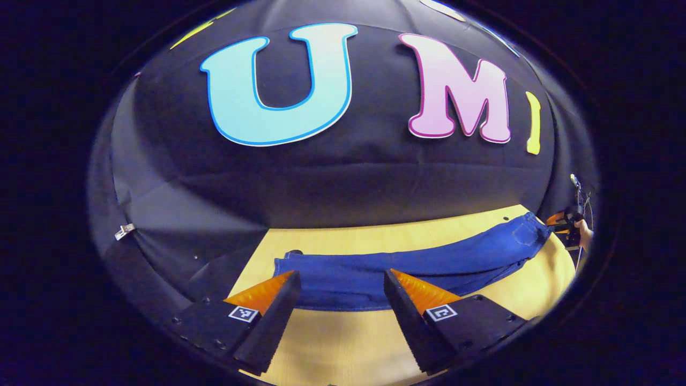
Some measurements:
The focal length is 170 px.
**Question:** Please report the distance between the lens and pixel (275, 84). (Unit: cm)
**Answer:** Roughly 24.1 centimetres

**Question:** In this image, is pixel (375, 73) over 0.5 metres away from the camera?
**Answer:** No

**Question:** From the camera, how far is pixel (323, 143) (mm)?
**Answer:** Roughly 350 millimetres

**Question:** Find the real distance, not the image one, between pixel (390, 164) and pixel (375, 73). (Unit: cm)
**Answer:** Roughly 24.3 centimetres

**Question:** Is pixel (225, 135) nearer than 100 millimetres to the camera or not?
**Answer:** No

